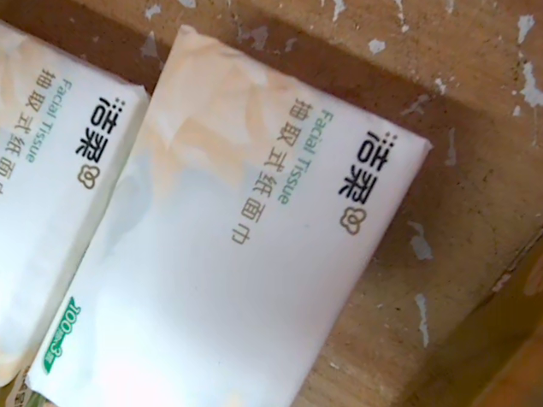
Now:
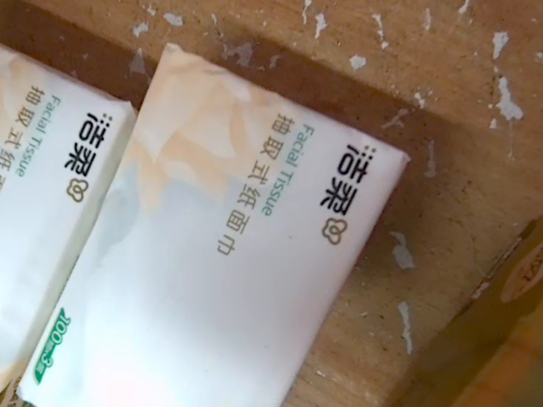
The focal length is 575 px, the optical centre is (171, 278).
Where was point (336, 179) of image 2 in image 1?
[355, 166]
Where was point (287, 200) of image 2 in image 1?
[304, 188]
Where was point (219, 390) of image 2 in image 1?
[232, 382]
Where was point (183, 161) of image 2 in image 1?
[197, 147]
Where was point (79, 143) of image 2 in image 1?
[91, 128]
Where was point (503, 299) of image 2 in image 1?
[526, 292]
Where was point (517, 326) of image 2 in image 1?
out of view
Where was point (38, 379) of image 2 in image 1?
[47, 368]
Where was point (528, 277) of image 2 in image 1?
out of view
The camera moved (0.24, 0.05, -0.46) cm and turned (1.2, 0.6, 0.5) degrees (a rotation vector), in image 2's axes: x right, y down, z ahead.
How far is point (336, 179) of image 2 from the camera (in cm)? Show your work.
Same point in image 1: (355, 166)
Lens distortion: small, but non-square pixels can throw off triangulation
Depth by eye ≈ 18.5 cm
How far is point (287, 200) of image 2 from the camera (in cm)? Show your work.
Same point in image 1: (304, 188)
Lens distortion: small, but non-square pixels can throw off triangulation
Depth by eye ≈ 18.8 cm
